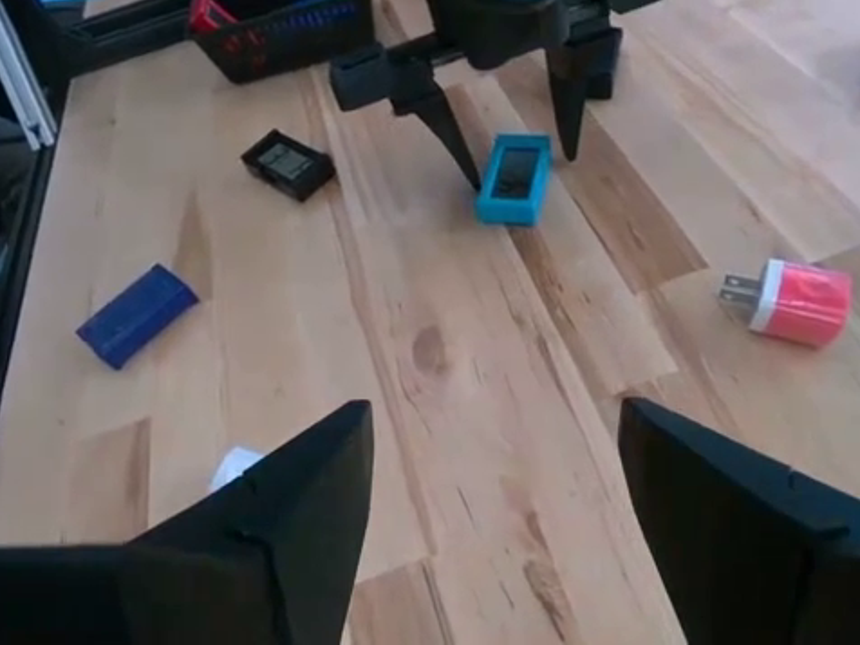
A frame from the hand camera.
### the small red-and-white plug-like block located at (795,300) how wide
~3 cm

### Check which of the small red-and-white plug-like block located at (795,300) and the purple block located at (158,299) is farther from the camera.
the purple block

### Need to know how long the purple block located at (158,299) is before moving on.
~6 cm

